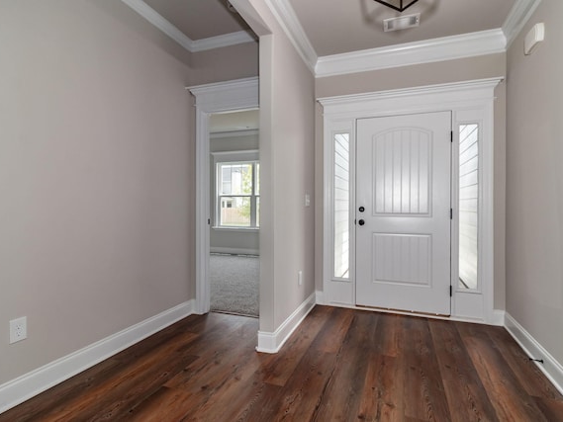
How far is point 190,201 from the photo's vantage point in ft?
10.7

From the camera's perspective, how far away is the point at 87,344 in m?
2.19

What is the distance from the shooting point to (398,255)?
3.25 m

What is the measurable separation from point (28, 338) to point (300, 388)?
158 centimetres

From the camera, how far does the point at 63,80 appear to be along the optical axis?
6.68 ft

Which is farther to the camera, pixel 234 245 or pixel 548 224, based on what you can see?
pixel 234 245

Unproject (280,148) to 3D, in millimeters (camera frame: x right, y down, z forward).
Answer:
(-6, -492, 2557)

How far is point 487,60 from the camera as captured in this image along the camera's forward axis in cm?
296

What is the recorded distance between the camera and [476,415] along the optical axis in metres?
1.67

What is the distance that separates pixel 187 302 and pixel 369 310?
184cm

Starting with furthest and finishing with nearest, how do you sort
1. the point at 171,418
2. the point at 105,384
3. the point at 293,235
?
the point at 293,235 → the point at 105,384 → the point at 171,418

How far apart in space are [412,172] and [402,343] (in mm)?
1606

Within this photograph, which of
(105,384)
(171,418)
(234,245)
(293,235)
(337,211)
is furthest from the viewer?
(234,245)

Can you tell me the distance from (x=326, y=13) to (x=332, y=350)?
2.67 m

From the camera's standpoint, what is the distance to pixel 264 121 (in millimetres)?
2406

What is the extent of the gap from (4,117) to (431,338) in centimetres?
324

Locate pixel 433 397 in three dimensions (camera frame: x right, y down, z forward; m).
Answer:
(0.87, 1.06, 1.83)

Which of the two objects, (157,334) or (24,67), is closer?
(24,67)

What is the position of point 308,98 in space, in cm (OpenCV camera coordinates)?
(28, -116, 332)

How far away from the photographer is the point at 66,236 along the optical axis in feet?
6.75

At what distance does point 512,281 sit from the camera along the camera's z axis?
2.75 meters

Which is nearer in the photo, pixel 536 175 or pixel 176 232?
pixel 536 175

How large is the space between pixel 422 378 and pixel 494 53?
113 inches
